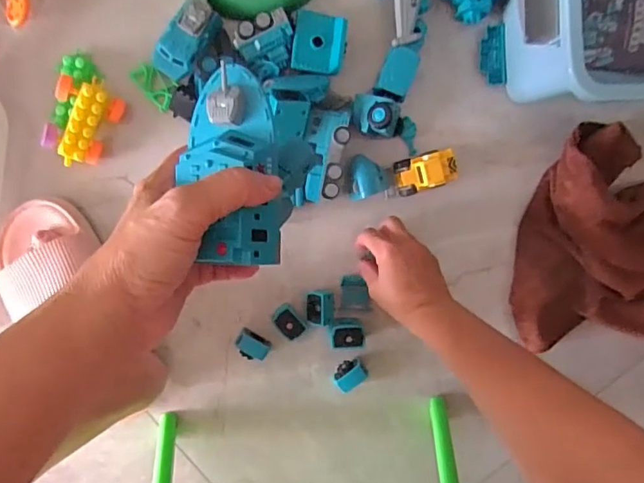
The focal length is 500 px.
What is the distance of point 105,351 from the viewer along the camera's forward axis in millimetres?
217

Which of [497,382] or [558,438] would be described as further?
[497,382]

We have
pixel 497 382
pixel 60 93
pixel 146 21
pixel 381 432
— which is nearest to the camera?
pixel 497 382

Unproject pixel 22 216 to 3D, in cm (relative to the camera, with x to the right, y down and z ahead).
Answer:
(-30.2, -2.5, 49.7)

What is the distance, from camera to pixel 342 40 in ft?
1.639

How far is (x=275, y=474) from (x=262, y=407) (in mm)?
83

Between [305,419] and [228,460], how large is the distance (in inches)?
3.98

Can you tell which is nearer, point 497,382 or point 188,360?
point 497,382

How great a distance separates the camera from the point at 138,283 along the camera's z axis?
222 millimetres

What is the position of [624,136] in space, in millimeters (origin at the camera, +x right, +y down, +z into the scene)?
(308, -107, 518)

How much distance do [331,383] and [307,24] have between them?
1.270ft

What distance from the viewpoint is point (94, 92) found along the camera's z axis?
0.476 meters

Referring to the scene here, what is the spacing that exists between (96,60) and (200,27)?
0.442ft

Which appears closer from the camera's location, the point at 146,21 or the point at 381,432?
the point at 146,21

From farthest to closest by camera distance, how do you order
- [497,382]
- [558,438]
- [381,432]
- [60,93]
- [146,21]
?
1. [381,432]
2. [146,21]
3. [60,93]
4. [497,382]
5. [558,438]

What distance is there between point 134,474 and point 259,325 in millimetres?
226

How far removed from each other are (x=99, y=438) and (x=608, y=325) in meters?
0.600

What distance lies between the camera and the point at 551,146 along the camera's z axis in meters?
0.564

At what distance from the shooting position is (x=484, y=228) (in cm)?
57.6

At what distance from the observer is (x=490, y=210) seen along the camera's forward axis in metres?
0.574

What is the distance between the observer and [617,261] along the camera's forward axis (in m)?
0.539

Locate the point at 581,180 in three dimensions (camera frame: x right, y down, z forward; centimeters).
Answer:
(26.2, -6.1, 51.0)

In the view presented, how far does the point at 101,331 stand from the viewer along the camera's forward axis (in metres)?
0.214
